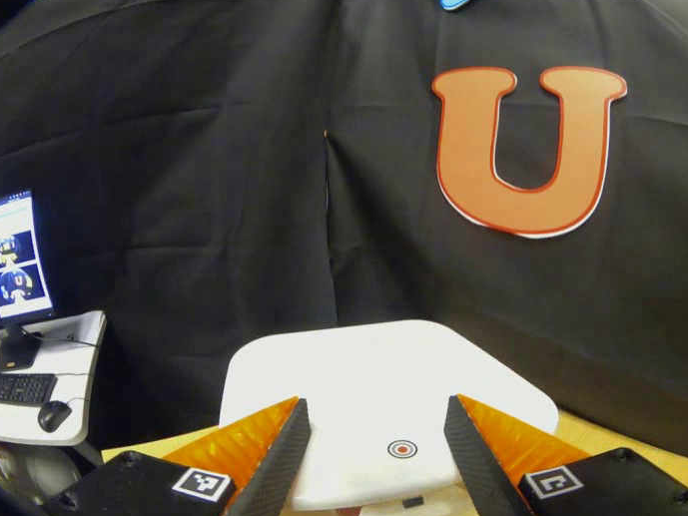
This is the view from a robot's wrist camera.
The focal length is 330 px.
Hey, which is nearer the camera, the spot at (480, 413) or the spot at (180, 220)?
Of the spot at (480, 413) and the spot at (180, 220), the camera is closer to the spot at (480, 413).

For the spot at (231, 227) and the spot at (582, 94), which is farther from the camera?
Measured from the camera, the farther of the spot at (231, 227) and the spot at (582, 94) is the spot at (231, 227).

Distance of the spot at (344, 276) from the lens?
Along the camera's viewing axis, the spot at (344, 276) is 0.757 m out.

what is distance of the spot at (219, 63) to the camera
The spot at (219, 63) is at a depth of 0.567 m.

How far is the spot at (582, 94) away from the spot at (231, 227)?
The real-world distance between the spot at (582, 94) and the spot at (231, 227) is approximately 0.721 m.

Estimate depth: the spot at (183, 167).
The range from the camera to the spot at (183, 167) is 0.637 m.

